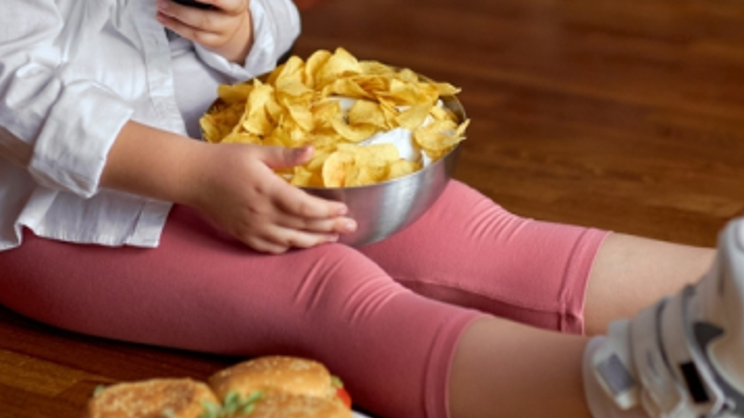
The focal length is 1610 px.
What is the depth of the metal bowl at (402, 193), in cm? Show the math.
Edges: (312, 194), (458, 97)
Physical span ≈ 13.5 cm
Span in pixels = √((458 − 312)² + (194 − 97)²) = 175 px
Distance from the camera = focal length × physical span ÷ span in pixels = 1610 × 13.5 ÷ 175 = 124.2 cm
